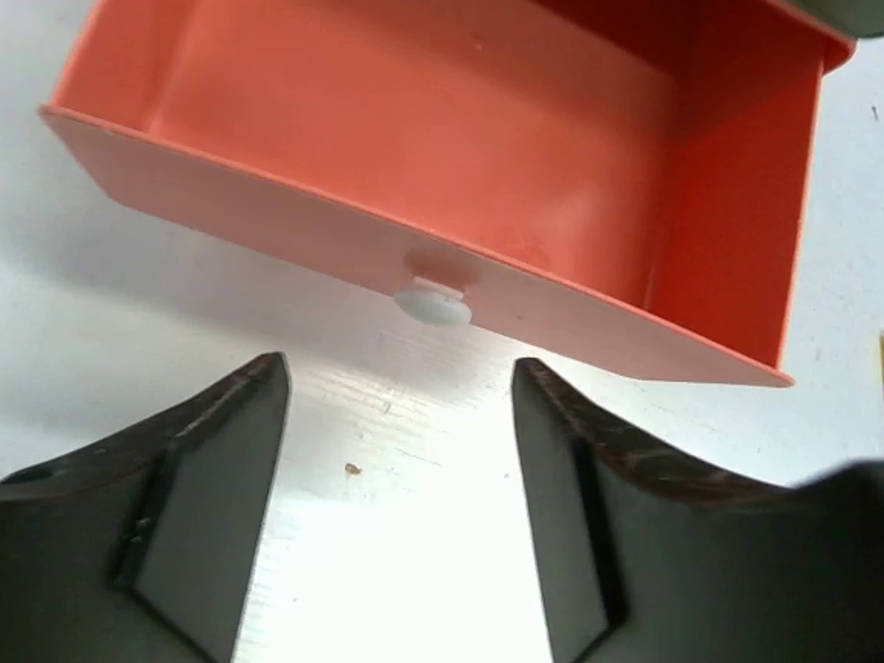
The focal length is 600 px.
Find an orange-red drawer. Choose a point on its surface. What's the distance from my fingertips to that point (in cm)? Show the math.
Where the fingertips would meet: at (397, 369), depth ≈ 14.9 cm
Orange-red drawer: at (446, 129), depth ≈ 20.3 cm
Forward = object depth - fingertip depth = 20.3 - 14.9 = 5.4 cm
Right of the fingertips ≈ 1.5 cm
Down from the fingertips ≈ -7.5 cm
Distance = √(forward² + right² + down²) = √(5.4² + 1.5² + (-7.5)²) = 9.4 cm
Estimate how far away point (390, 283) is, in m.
0.17
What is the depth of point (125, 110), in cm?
15.4
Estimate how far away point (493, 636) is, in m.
0.26
